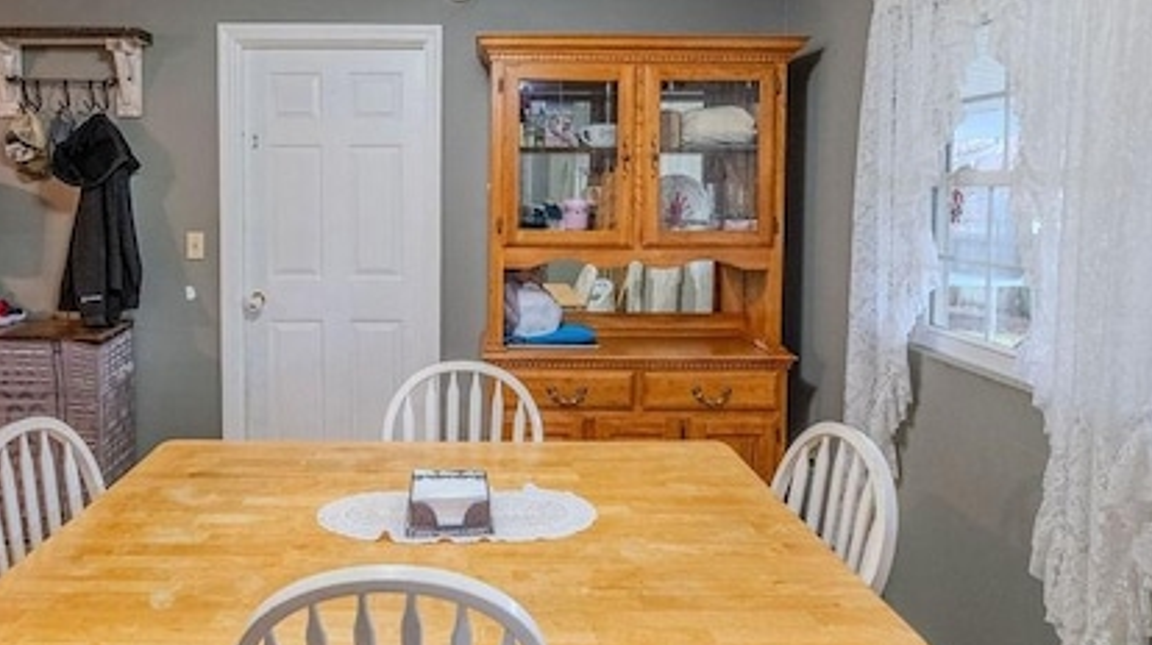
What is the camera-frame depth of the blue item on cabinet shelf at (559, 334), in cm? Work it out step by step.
Edge pixels: (509, 336), (596, 336)
True size across the view ≈ 33.7 cm
Size in the image = 596 - 509 = 87 px
Focal length ≈ 790 px
Depth = focal length * true size / size in the image = 790 * 33.7 / 87 = 306.0 cm
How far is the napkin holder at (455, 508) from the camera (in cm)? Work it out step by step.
Edge pixels: (406, 503), (491, 503)
True size across the view ≈ 16.2 cm
Size in the image = 491 - 406 = 85 px
Depth = focal length * true size / size in the image = 790 * 16.2 / 85 = 150.6 cm
